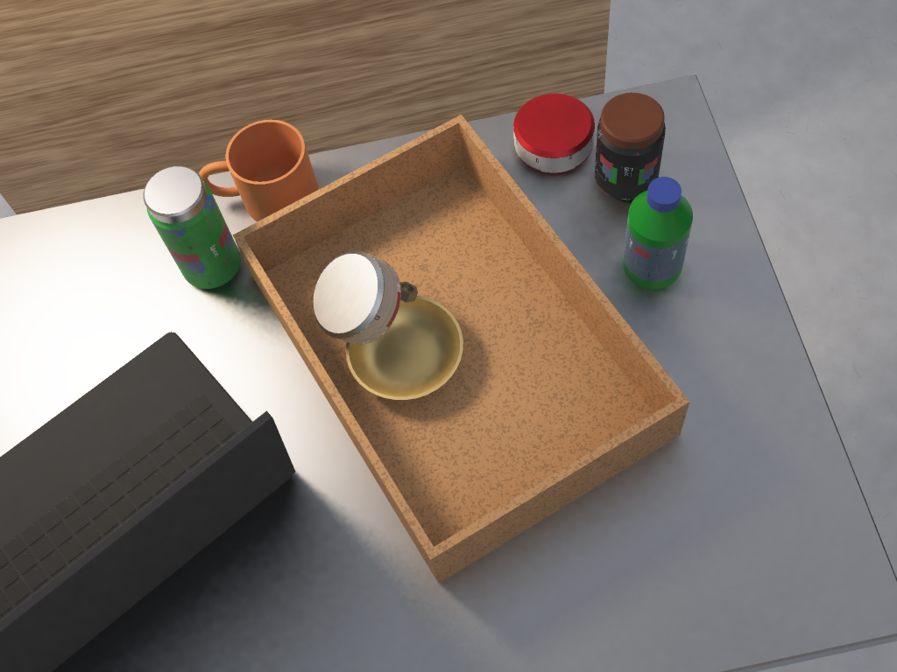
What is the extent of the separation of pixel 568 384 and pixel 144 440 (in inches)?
15.94

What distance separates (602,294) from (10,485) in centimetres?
58.0

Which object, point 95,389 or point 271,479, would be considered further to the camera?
point 95,389

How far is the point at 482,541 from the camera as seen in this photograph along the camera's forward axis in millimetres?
926

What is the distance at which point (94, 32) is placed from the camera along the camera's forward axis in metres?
1.438

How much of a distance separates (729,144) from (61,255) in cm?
133.1

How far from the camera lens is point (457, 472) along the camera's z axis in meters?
0.998

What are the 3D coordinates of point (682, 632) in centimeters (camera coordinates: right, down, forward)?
(19.8, 25.1, 91.9)

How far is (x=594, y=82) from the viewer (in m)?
1.722

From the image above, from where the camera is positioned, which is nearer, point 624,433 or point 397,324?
point 624,433

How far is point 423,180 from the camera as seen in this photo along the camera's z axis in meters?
1.141

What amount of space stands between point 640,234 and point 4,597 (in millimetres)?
660

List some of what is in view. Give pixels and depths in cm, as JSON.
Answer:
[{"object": "can", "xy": [554, 133], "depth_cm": 112.9}, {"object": "laptop", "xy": [108, 485], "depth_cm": 101.0}]

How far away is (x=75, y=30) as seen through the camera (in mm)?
1428

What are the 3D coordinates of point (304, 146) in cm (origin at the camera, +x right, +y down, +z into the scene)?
(-14.5, -19.1, 109.4)

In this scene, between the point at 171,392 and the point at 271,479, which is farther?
the point at 171,392

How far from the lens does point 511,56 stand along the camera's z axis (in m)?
1.633

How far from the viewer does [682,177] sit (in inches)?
44.61
